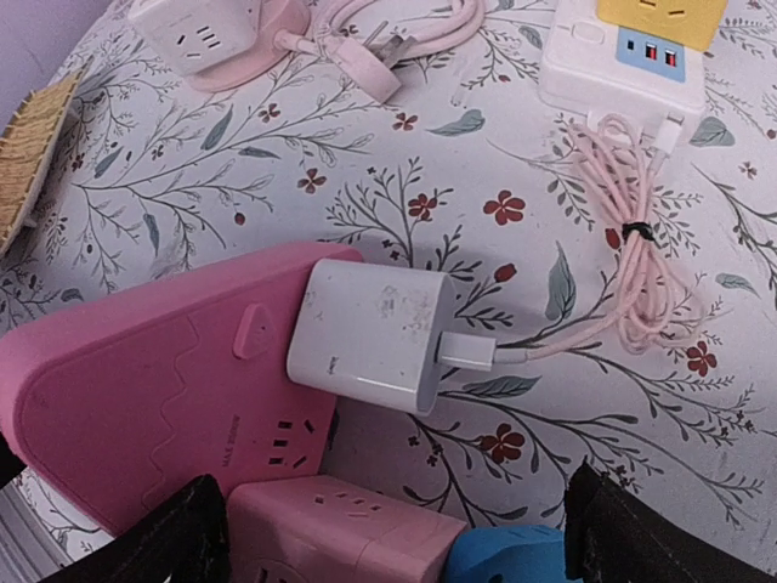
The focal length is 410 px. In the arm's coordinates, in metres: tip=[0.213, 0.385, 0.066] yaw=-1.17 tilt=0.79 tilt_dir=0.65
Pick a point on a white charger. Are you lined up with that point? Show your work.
White charger: pixel (373, 340)
Where the gripper would land, going straight down: (431, 472)
Error right in the image: about -0.007 m
Error up in the image: about 0.042 m
Image right, in the arm's axes = (cos(yaw), sin(yaw)) = (cos(-1.17), sin(-1.17)) = (0.390, -0.921)
Image up, in the arm's axes = (-sin(yaw), cos(yaw)) = (0.921, 0.390)
Move = error right * image right + error up * image up = -0.007 * (0.390, -0.921) + 0.042 * (0.921, 0.390) = (0.036, 0.023) m
New position = tip + move = (0.213, 0.385) + (0.036, 0.023) = (0.249, 0.408) m
Distance to move = sqrt(0.036^2 + 0.023^2) = 0.043 m
Lined up (within 0.02 m)? 0.043 >= 0.02, so no
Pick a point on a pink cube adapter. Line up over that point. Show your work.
Pink cube adapter: pixel (149, 388)
Where the gripper would land, going straight down: (431, 472)
Error right in the image: about -0.044 m
Error up in the image: about 0.025 m
Image right, in the arm's axes = (cos(yaw), sin(yaw)) = (cos(-1.17), sin(-1.17)) = (0.390, -0.921)
Image up, in the arm's axes = (-sin(yaw), cos(yaw)) = (0.921, 0.390)
Move = error right * image right + error up * image up = -0.044 * (0.390, -0.921) + 0.025 * (0.921, 0.390) = (0.006, 0.050) m
New position = tip + move = (0.213, 0.385) + (0.006, 0.050) = (0.219, 0.435) m
Distance to move = sqrt(0.006^2 + 0.050^2) = 0.050 m
Lined up before moving (within 0.02 m)? 0.050 >= 0.02, so no
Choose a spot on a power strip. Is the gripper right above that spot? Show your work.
Power strip: pixel (602, 67)
Where the gripper would land, going straight down: (431, 472)
Error right in the image: about 0.089 m
Error up in the image: about 0.156 m
Image right, in the arm's axes = (cos(yaw), sin(yaw)) = (cos(-1.17), sin(-1.17)) = (0.390, -0.921)
Image up, in the arm's axes = (-sin(yaw), cos(yaw)) = (0.921, 0.390)
Move = error right * image right + error up * image up = 0.089 * (0.390, -0.921) + 0.156 * (0.921, 0.390) = (0.178, -0.021) m
New position = tip + move = (0.213, 0.385) + (0.178, -0.021) = (0.391, 0.364) m
Distance to move = sqrt(0.178^2 + (-0.021)^2) = 0.179 m
Lined up (within 0.02 m)? 0.179 >= 0.02, so no
